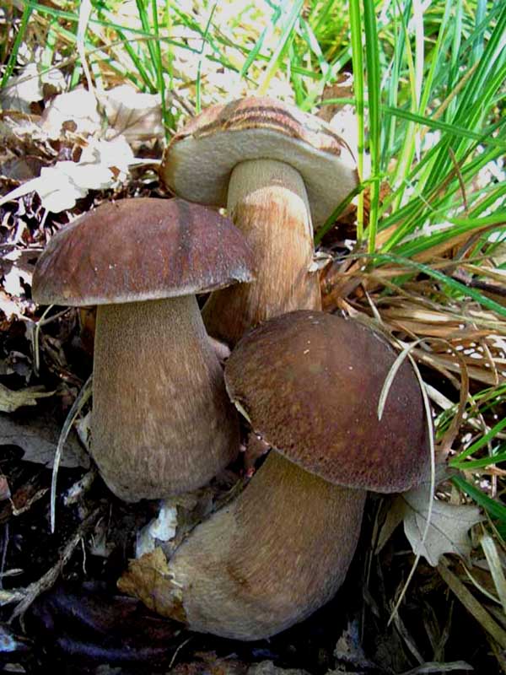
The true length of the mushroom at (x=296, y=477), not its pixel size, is 0.138 m.
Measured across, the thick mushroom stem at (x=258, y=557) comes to 0.056 m.
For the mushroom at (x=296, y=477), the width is 0.077 m.
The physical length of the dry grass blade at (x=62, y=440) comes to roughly 0.073 m.
